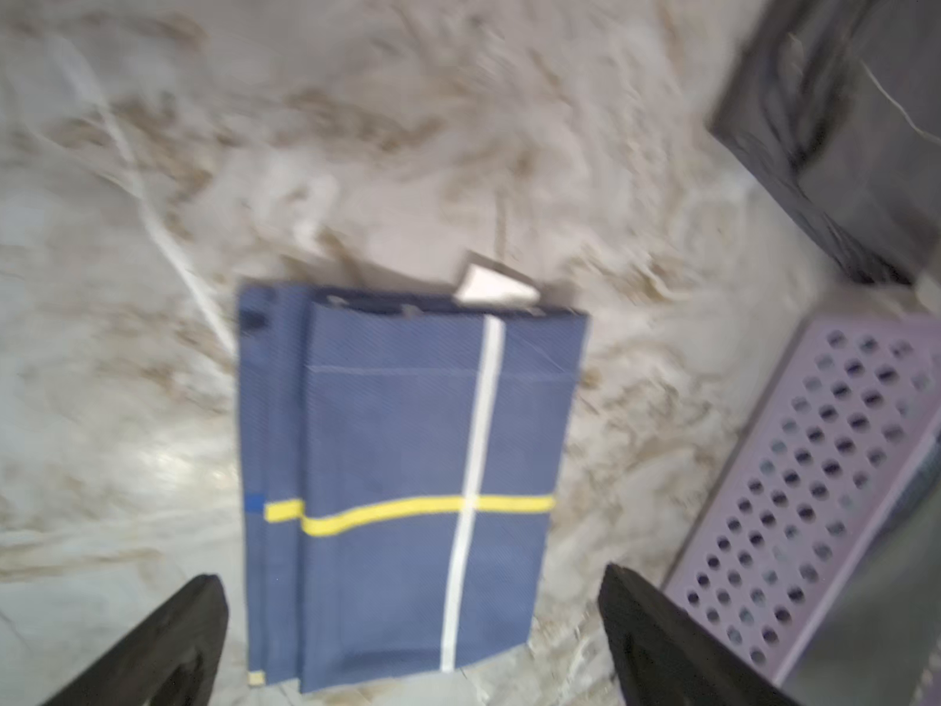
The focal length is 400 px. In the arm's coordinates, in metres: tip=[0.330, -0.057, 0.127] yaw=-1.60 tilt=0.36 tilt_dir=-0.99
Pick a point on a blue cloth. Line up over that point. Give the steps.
Blue cloth: at (359, 369)
Going straight down, the gripper lands at: (351, 413)
Gap right in the image ≈ 0.004 m
Gap up in the image ≈ 0.021 m
Image right, in the arm's axes = (cos(yaw), sin(yaw)) = (cos(-1.60), sin(-1.60)) = (-0.029, -1.000)
Image up, in the arm's axes = (-sin(yaw), cos(yaw)) = (1.000, -0.029)
Move = gap right * image right + gap up * image up = 0.004 * (-0.029, -1.000) + 0.021 * (1.000, -0.029) = (0.021, -0.005) m
Goal = tip + move = (0.330, -0.057) + (0.021, -0.005) = (0.351, -0.062) m
Distance to move = sqrt(0.021^2 + (-0.005)^2) = 0.022 m
Lined up to begin with (within 0.02 m)? 0.022 >= 0.02, so no
